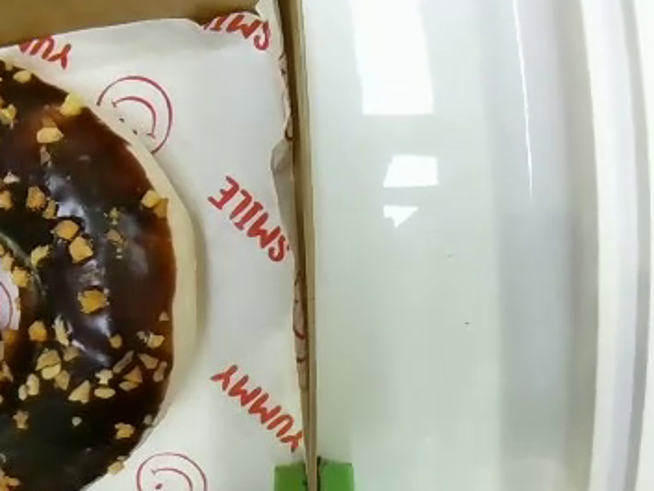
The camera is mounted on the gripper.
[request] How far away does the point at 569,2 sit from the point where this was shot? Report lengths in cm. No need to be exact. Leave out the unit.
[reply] 12
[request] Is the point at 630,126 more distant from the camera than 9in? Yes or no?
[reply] no
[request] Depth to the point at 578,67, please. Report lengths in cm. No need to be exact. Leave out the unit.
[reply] 12
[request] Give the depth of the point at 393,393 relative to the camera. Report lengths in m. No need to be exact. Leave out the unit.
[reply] 0.14
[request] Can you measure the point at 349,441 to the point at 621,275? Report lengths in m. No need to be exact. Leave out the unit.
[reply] 0.07
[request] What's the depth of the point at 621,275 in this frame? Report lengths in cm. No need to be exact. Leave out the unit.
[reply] 12
